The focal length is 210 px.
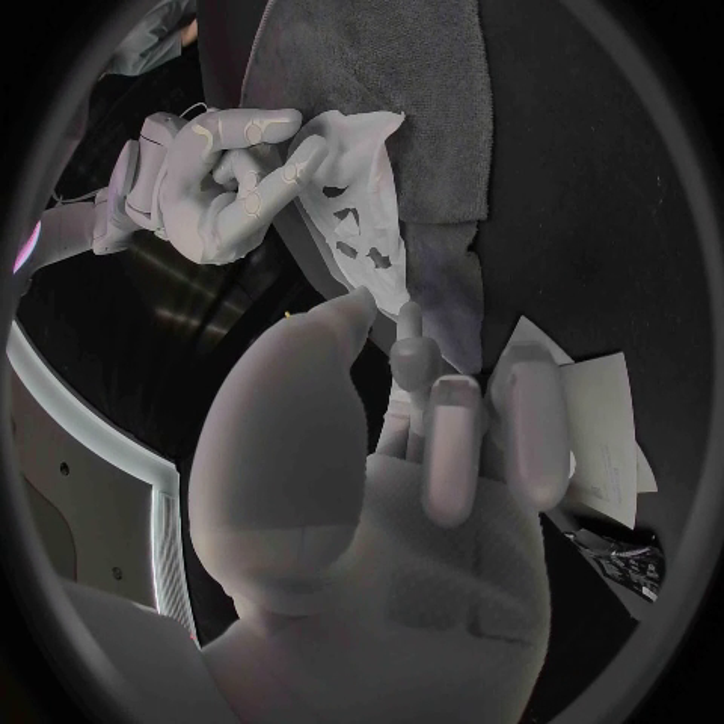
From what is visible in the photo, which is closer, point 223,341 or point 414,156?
point 414,156

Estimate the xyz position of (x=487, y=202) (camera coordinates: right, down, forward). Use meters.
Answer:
(0.062, -0.064, 0.078)

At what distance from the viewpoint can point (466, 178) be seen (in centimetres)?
7.6

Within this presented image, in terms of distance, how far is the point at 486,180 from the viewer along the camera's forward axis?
2.70 inches

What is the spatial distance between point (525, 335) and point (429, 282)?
3.24 inches

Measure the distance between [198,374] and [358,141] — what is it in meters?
1.49

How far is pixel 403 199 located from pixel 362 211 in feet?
0.18

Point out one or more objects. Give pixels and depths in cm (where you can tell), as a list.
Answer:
- mat (392, 106)
- sheet mask (362, 198): 14.9 cm

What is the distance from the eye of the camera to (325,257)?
35.6 centimetres

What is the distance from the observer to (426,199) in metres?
0.10

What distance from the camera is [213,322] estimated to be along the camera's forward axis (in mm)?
997

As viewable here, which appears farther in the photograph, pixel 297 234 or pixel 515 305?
pixel 297 234

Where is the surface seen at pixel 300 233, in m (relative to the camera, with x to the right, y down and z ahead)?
(-0.135, -0.225, 0.389)

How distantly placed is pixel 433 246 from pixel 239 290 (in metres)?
1.18

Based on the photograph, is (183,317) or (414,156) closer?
(414,156)

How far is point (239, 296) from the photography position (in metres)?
1.01

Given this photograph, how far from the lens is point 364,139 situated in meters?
0.10

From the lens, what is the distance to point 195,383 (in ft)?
3.57
